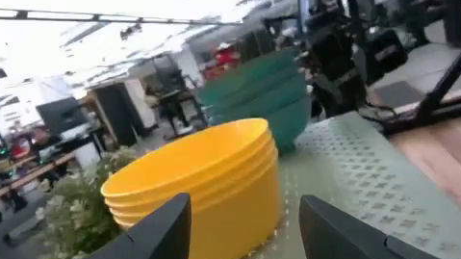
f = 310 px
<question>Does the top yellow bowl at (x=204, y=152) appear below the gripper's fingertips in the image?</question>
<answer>no</answer>
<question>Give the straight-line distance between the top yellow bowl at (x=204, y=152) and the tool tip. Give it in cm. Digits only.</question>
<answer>16.2</answer>
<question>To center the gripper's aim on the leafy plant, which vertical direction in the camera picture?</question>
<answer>down</answer>
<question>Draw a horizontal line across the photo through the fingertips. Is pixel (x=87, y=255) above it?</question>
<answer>no</answer>
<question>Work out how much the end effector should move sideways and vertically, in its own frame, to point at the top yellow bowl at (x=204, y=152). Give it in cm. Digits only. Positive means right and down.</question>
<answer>(-2.7, 3.2)</answer>
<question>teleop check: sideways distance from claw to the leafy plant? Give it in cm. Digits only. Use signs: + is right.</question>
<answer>-15.7</answer>
